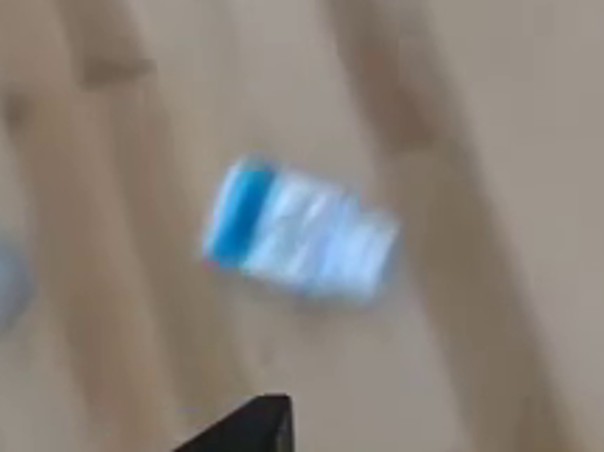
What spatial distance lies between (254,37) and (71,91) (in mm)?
98

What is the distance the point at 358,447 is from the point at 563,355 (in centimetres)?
17.0

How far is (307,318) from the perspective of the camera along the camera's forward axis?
0.449 m

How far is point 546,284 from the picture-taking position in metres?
0.291

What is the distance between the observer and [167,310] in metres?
0.461

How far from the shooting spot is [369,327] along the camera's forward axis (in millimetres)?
444

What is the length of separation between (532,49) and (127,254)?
24.2 cm

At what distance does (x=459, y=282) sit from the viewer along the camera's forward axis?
0.442 m

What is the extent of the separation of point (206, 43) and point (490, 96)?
220mm

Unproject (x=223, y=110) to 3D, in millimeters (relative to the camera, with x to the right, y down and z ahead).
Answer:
(-38, -58, 481)

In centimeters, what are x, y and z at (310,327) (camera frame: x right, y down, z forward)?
(0.6, 5.0, 44.9)

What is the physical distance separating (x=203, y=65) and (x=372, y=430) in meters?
0.206

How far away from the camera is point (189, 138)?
480 mm

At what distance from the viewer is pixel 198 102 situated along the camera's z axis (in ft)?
1.588

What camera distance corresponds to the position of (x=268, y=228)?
1.384 feet

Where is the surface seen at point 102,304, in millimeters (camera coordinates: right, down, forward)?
(-97, 40, 467)

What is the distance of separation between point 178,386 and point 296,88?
0.529 ft

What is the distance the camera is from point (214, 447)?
0.295ft
